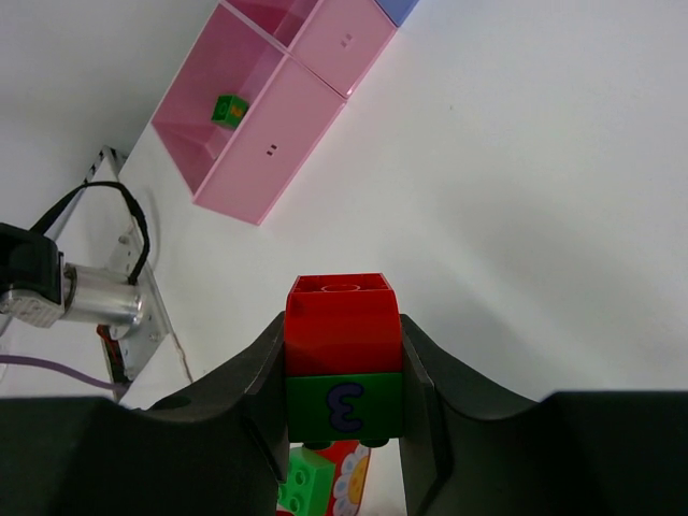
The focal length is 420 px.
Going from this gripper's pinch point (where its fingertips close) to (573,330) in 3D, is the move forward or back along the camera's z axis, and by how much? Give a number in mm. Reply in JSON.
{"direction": "forward", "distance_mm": 83}

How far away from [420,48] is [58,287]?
42.7 cm

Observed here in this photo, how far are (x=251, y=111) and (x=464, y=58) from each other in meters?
0.17

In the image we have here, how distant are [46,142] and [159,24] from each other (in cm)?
26.8

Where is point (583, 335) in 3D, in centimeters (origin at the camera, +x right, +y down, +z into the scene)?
(12.6, 4.0, 22.9)

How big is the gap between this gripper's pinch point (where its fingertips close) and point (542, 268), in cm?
15.5

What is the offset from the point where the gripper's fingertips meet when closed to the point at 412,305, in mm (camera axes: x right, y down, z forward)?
(45, 8, 148)

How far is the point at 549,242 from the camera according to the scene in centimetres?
25.0

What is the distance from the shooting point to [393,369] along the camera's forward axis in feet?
0.37

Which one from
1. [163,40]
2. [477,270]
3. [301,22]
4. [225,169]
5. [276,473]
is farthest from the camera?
[163,40]

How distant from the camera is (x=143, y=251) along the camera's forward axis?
1.681 feet

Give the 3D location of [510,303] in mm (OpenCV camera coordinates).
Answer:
(96, 25, 256)

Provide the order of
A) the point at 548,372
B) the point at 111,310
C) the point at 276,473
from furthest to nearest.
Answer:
the point at 111,310 > the point at 548,372 > the point at 276,473

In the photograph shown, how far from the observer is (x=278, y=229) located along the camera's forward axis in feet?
1.32

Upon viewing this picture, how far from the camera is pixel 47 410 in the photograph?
0.108ft

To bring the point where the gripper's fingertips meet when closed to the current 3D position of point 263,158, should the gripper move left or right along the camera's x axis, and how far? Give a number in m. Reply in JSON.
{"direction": "left", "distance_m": 0.075}

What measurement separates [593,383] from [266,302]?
0.27 meters

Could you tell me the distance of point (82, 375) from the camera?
570 mm

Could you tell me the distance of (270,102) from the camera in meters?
0.34

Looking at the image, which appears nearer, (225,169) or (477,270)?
(477,270)

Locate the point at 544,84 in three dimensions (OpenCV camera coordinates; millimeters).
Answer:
(126, -117, 273)

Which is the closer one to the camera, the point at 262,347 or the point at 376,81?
the point at 262,347

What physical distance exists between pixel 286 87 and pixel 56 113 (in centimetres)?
53.6

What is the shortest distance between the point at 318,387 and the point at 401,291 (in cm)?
19.9

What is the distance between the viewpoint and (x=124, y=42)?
2.118 ft

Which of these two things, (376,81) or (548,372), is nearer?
(548,372)

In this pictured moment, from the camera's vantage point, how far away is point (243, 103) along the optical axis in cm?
46.2
